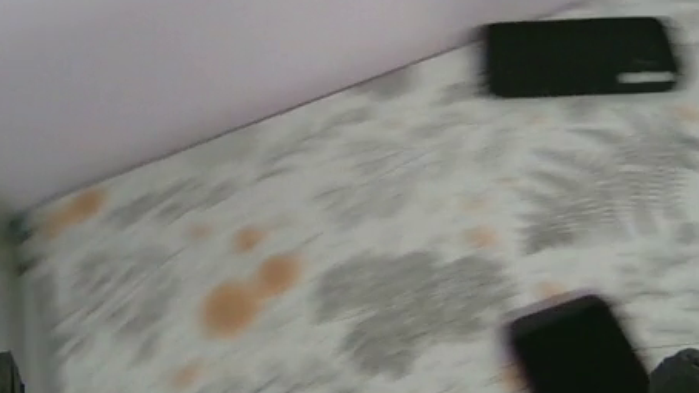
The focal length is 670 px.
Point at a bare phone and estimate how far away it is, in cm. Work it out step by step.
Position in the image: (601, 54)
Endpoints: (484, 60), (675, 53)
Apparent size = √((675 − 484)² + (60 − 53)²) = 191 px
Physical size ≈ 14.5 cm
Distance = focal length × physical size / apparent size = 670 × 14.5 / 191 = 50.9 cm
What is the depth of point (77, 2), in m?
0.432
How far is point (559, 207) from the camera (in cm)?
45.7
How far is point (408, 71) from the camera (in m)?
0.556
